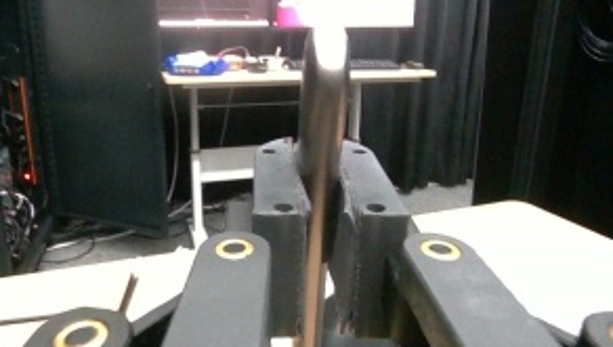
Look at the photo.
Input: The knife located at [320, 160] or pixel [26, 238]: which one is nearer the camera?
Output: knife located at [320, 160]
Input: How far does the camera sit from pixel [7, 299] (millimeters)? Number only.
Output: 448
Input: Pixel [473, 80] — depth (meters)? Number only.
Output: 2.603
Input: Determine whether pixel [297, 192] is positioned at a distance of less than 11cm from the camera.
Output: Yes
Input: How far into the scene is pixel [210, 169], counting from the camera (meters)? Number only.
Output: 1.908
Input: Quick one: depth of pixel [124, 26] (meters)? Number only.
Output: 1.478
